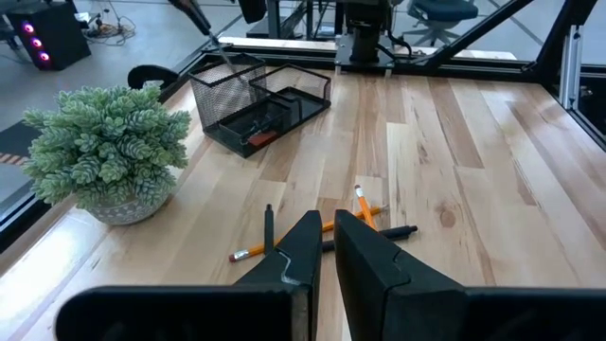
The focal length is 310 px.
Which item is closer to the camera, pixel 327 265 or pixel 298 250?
pixel 298 250

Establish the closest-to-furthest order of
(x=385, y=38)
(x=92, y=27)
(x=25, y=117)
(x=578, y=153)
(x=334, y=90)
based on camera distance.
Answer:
1. (x=25, y=117)
2. (x=578, y=153)
3. (x=334, y=90)
4. (x=385, y=38)
5. (x=92, y=27)

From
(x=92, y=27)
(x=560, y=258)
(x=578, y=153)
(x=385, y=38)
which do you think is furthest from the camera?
(x=92, y=27)

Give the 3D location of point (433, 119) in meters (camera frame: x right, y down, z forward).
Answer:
(0.216, -0.090, 0.517)

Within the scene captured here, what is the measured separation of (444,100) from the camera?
569mm

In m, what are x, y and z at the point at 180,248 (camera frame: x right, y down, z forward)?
(-0.132, 0.079, 0.322)

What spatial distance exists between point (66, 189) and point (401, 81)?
1.910ft

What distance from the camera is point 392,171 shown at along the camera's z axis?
0.42m

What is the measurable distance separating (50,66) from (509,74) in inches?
138.85

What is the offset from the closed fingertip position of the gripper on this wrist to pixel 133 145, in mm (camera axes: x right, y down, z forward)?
(-172, -45, 178)

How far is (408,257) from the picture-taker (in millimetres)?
70

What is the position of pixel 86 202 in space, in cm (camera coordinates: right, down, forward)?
(-20.3, 2.7, 28.2)

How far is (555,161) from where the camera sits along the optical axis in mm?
431

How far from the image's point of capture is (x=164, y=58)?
2948 mm

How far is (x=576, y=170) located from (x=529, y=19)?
387.6 cm

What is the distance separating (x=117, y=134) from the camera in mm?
286

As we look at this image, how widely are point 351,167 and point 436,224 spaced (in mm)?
133

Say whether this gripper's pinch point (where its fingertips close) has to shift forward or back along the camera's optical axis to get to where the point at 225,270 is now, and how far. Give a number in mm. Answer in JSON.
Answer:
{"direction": "forward", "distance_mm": 193}

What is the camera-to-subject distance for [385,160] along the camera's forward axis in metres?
0.43

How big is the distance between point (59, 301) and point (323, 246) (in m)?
0.25

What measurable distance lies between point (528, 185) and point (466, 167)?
0.253ft

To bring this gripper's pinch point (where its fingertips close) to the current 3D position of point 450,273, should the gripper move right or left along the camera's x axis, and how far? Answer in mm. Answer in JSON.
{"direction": "right", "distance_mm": 132}

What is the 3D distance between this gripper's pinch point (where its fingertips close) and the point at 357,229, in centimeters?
2.4

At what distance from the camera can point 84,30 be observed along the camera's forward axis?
336.1cm

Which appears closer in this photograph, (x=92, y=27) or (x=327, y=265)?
(x=327, y=265)

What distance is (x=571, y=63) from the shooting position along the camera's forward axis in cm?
55.6

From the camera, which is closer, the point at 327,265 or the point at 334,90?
the point at 327,265
